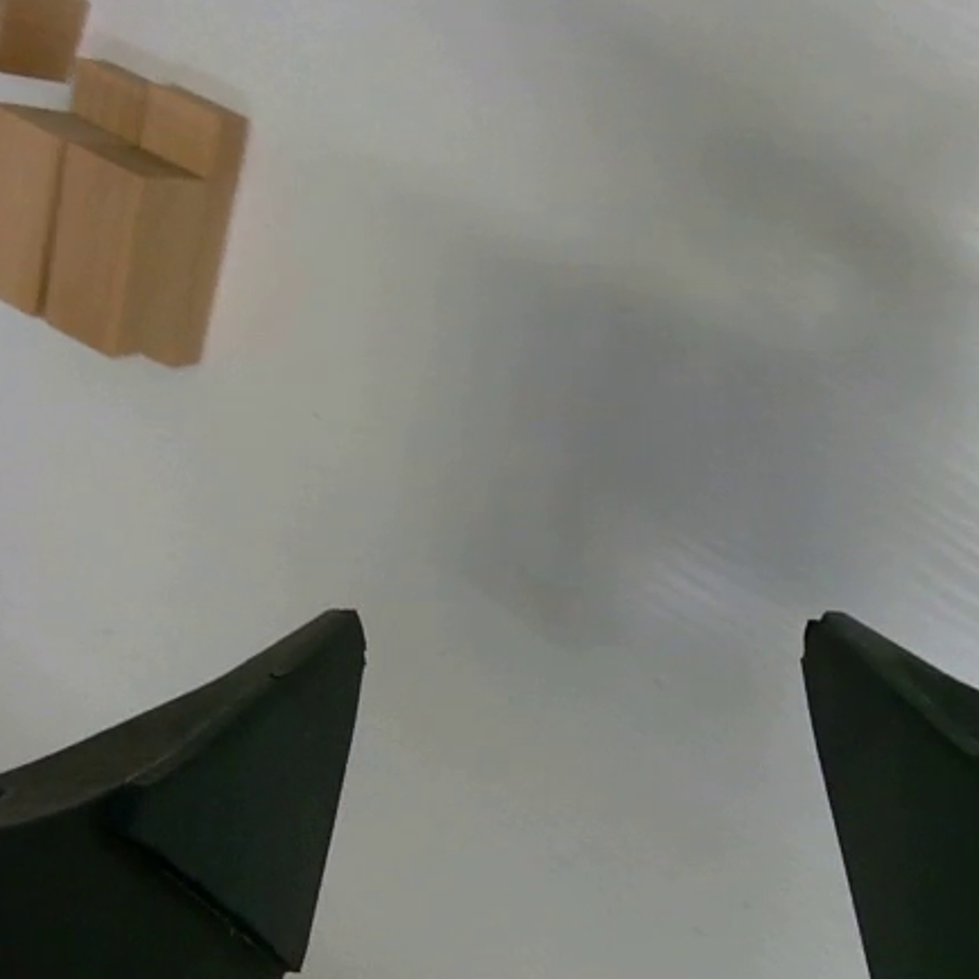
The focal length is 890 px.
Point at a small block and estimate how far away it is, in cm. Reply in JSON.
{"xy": [111, 96], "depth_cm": 24.3}
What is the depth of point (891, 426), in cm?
21.7
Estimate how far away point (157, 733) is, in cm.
9.3
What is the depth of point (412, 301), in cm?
24.6
